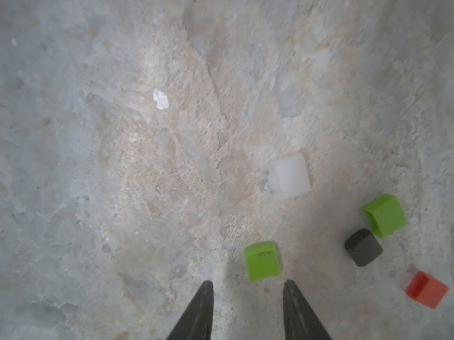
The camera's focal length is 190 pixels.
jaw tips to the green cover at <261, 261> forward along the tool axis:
1.6 centimeters
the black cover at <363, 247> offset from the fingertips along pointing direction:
2.2 centimeters
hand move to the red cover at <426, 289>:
11.2 centimeters right, then 2.4 centimeters down, then 1.8 centimeters forward
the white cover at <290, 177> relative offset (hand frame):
2.2 centimeters right, then 4.2 centimeters up, then 3.0 centimeters forward
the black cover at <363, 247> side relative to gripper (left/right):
right
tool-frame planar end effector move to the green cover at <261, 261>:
0.7 centimeters right, then 0.0 centimeters up
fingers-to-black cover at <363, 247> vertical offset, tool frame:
0.4 centimeters up
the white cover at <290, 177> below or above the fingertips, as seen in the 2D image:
above
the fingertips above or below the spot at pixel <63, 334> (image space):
above
